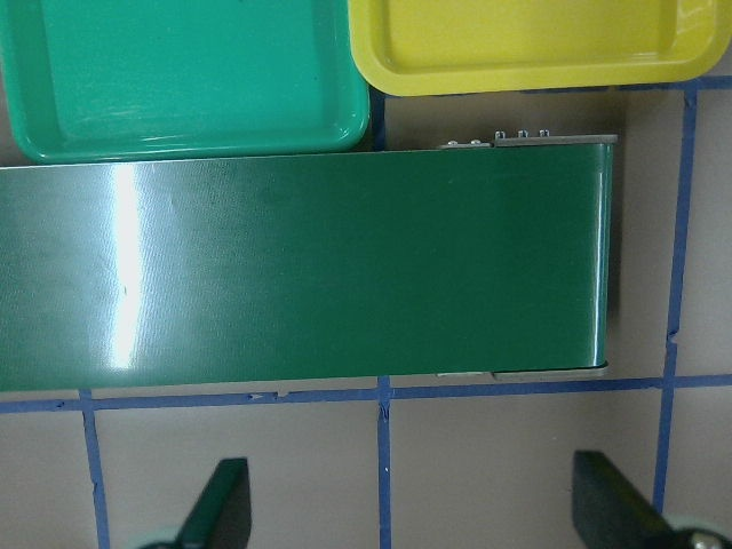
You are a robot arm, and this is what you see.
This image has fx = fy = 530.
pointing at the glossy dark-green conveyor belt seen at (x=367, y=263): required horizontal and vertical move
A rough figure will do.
left by 13 millimetres; up by 44 millimetres
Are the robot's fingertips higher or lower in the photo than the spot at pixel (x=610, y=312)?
lower
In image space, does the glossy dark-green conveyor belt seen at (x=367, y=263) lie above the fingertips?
yes
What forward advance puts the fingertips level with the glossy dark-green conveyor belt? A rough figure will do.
194 millimetres
